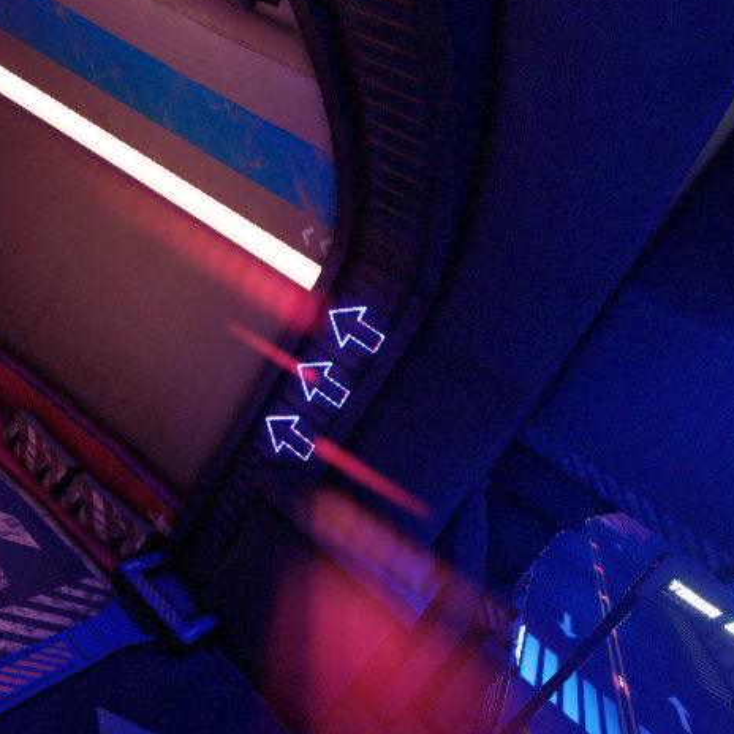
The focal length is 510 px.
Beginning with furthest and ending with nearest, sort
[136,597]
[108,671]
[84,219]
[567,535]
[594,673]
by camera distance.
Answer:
1. [567,535]
2. [594,673]
3. [84,219]
4. [136,597]
5. [108,671]

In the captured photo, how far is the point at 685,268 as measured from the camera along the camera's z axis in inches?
348

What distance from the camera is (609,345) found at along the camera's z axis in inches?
387

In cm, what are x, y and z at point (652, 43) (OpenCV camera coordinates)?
(267, -304, 542)

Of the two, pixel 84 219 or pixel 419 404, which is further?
pixel 84 219

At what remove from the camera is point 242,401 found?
1248 cm

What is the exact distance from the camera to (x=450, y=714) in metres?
12.3

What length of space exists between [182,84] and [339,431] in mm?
8427

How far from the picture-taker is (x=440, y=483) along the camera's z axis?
1015 cm

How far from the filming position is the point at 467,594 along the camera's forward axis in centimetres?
1119

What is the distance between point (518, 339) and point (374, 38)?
17.3 ft

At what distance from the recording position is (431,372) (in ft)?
34.2

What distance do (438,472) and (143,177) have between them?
439 inches

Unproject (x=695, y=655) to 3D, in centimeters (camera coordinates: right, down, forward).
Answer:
(2046, 1833, 3283)

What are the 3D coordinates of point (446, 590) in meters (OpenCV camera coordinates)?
(1.80, 5.22, 11.58)

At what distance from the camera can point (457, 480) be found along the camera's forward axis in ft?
33.0

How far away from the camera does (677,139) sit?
6.11m

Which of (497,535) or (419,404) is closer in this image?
(419,404)

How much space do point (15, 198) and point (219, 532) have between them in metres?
11.3

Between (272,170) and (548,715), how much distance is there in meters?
18.6

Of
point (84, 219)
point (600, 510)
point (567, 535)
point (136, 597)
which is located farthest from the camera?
point (567, 535)

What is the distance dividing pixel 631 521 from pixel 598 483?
208 feet

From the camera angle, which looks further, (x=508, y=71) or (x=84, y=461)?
(x=84, y=461)
